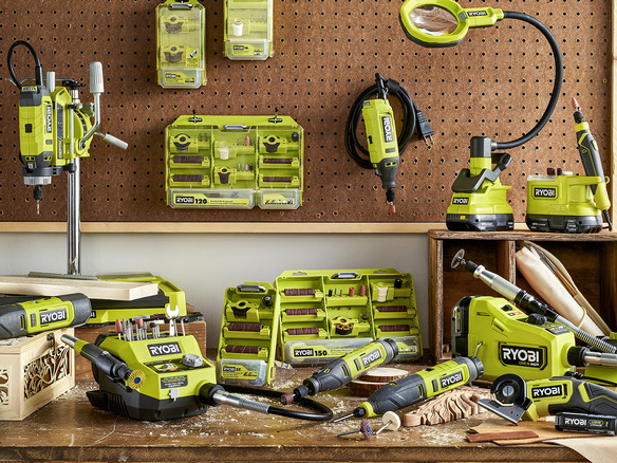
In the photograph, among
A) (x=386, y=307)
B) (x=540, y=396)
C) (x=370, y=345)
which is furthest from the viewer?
(x=386, y=307)

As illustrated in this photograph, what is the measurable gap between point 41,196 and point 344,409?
865 mm

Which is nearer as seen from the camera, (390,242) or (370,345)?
(370,345)

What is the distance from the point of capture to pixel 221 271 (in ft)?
5.96

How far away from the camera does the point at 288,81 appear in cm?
177

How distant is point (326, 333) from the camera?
1598 mm

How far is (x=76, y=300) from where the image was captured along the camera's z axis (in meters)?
1.35

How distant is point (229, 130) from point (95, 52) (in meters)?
0.41

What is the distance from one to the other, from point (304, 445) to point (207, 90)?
3.39ft

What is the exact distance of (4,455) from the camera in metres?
1.00

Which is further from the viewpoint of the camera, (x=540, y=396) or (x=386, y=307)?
(x=386, y=307)

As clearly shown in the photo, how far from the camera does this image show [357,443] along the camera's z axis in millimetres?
1051

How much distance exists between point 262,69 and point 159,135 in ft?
1.06

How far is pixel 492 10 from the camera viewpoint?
1.60m

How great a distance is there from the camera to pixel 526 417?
1204mm

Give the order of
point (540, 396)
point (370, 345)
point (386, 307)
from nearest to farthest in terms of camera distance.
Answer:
point (540, 396), point (370, 345), point (386, 307)

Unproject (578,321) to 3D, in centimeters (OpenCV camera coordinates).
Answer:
(61, 21, 157)

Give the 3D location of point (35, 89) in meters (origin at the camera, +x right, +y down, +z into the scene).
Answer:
(-0.60, -0.31, 1.46)

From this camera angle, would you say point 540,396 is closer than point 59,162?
Yes

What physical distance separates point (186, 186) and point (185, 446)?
832mm

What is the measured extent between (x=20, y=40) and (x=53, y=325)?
0.75 m

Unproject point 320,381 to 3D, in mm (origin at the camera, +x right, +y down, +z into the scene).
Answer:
(22, 275, 1249)

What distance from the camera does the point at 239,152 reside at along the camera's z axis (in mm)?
1724
